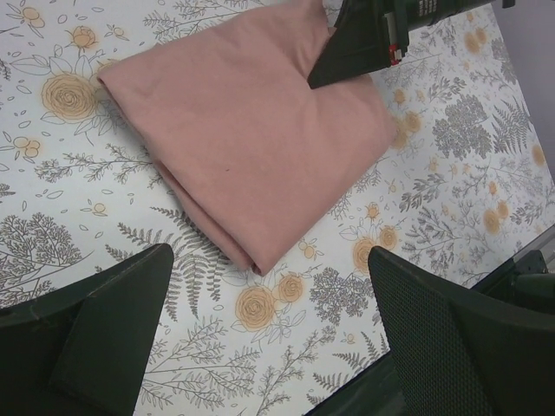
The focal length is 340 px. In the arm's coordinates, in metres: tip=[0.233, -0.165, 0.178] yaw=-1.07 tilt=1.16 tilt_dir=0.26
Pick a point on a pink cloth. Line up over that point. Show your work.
Pink cloth: at (257, 152)
Where the gripper would land: (177, 268)
Offset right in the picture ≈ 0.058 m
Offset up in the picture ≈ 0.106 m
Picture right, in the arm's axes = (cos(yaw), sin(yaw)) = (cos(-1.07), sin(-1.07)) = (0.480, -0.877)
Picture up, in the arm's axes = (-sin(yaw), cos(yaw)) = (0.877, 0.480)
Move = offset right × picture right + offset up × picture up = 0.058 × (0.480, -0.877) + 0.106 × (0.877, 0.480) = (0.121, 0.000) m
Goal = tip + move = (0.233, -0.165) + (0.121, 0.000) = (0.354, -0.165) m
Length of the move = √(0.121² + 0.000²) = 0.121 m
Lined up to begin with (within 0.02 m)? 0.121 ≥ 0.02, so no
